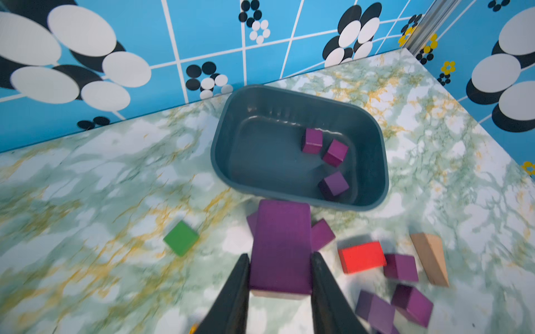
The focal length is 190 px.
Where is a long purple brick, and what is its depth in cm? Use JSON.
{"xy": [281, 270], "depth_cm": 8.8}
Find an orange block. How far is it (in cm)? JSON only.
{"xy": [361, 258], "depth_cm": 26.1}
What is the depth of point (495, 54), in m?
0.425
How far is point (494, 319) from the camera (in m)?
0.263
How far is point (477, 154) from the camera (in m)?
0.391
